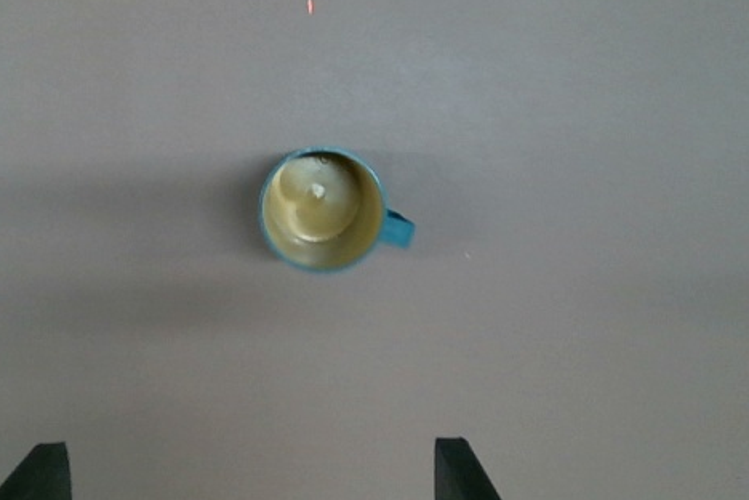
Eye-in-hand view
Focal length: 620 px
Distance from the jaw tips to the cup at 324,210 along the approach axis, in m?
Approximately 0.333 meters.

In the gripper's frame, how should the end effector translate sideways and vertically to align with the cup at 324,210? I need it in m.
Go 0.038 meters right and 0.033 meters up.

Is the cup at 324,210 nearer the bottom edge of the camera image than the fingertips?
No.

